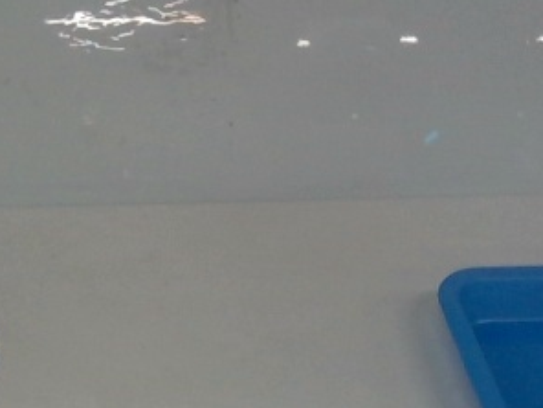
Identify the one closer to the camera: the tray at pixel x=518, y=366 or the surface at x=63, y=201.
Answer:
tray at pixel x=518, y=366
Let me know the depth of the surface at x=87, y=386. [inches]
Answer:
18.2
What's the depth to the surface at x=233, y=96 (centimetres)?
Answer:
64.0
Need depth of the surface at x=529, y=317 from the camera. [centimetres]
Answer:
51.5
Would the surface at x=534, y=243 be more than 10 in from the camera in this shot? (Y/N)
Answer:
Y
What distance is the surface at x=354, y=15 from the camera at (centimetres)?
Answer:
63.0
